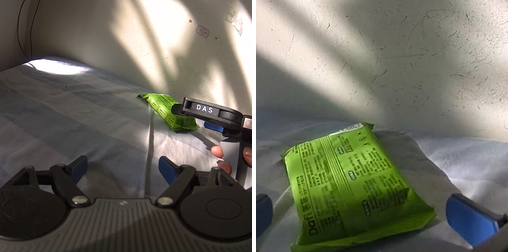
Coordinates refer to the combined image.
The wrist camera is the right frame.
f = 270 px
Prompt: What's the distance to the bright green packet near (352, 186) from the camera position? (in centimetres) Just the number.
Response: 17.7

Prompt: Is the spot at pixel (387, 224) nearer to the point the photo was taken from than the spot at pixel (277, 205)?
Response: yes

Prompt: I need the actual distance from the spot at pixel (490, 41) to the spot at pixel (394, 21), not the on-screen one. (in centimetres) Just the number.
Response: 8.1

